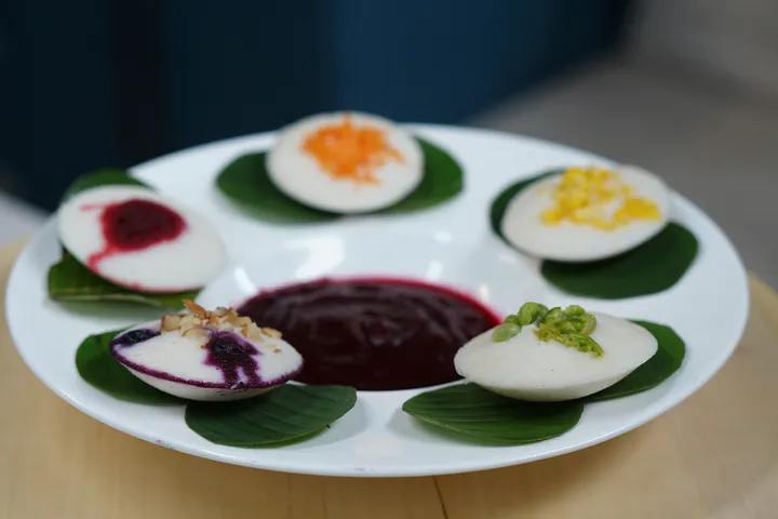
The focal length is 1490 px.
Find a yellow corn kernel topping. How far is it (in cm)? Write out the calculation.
Pixel: (597, 200)
Endpoints: (551, 196), (658, 208)
Span in pixels = √((658 − 551)² + (208 − 196)²) = 108 px
Actual span ≈ 4.5 cm
Distance = focal length × actual span ÷ span in pixels = 1490 × 4.5 ÷ 108 = 62.1 cm
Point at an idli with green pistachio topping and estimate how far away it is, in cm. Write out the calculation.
Pixel: (555, 354)
Endpoints: (454, 362), (657, 343)
Span in pixels = √((657 − 454)² + (362 − 343)²) = 204 px
Actual span ≈ 7.1 cm
Distance = focal length × actual span ÷ span in pixels = 1490 × 7.1 ÷ 204 = 51.9 cm
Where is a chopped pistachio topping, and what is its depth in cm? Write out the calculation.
Pixel: (553, 327)
Endpoints: (502, 320), (593, 331)
Span in pixels = √((593 − 502)² + (331 − 320)²) = 92 px
Actual span ≈ 3.2 cm
Distance = focal length × actual span ÷ span in pixels = 1490 × 3.2 ÷ 92 = 51.8 cm
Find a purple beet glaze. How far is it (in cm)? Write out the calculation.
Pixel: (372, 330)
Endpoints: (238, 310), (497, 323)
Span in pixels = √((497 − 238)² + (323 − 310)²) = 259 px
Actual span ≈ 10.7 cm
Distance = focal length × actual span ÷ span in pixels = 1490 × 10.7 ÷ 259 = 61.6 cm
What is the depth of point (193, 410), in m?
0.520
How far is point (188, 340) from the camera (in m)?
0.520
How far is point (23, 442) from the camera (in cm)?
56.4
